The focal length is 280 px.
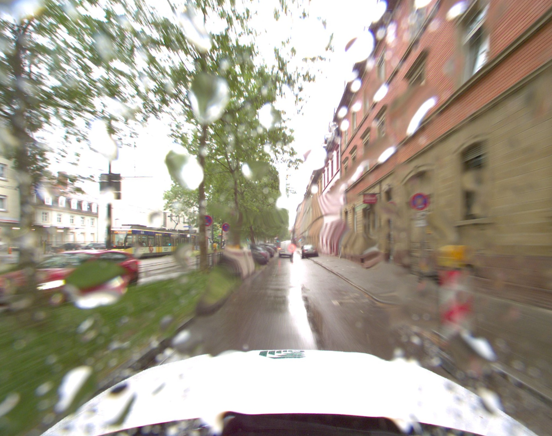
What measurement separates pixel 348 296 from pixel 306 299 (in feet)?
4.08

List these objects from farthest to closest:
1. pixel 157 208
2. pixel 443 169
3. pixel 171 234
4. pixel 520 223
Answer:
pixel 157 208 > pixel 171 234 > pixel 443 169 > pixel 520 223

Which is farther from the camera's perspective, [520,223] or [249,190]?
[249,190]

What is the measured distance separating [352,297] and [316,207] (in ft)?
119

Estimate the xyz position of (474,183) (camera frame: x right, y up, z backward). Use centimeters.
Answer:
(575, 97, -815)

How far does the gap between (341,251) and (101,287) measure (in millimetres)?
19297

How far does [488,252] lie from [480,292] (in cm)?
100

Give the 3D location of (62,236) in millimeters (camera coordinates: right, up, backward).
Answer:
(-49571, -4502, -64669)

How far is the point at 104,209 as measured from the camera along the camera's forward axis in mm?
49831

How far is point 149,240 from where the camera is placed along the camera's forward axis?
29.7 metres

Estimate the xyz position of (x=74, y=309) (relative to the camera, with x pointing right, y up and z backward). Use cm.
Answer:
(-331, -149, -444)

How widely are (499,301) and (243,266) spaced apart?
1270 centimetres

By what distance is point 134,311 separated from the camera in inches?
211

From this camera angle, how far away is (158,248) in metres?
31.6

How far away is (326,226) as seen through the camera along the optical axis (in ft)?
110

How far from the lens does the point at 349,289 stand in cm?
900

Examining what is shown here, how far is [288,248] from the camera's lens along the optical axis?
31.5m

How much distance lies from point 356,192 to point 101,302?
17067 millimetres

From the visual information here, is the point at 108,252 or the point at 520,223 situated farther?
the point at 108,252

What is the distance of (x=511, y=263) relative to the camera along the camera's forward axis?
597 cm

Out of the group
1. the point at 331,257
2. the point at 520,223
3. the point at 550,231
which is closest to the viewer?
the point at 550,231

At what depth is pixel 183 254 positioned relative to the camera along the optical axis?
32.9m

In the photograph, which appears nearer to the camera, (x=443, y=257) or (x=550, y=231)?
(x=550, y=231)
